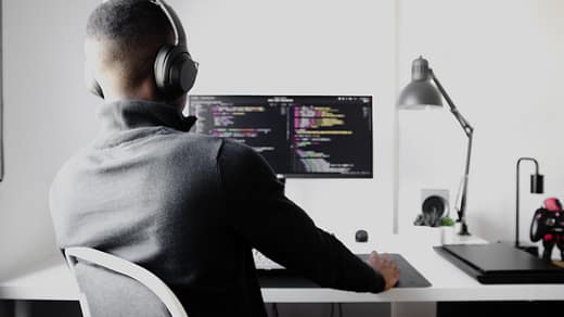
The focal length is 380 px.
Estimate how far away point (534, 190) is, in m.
1.575
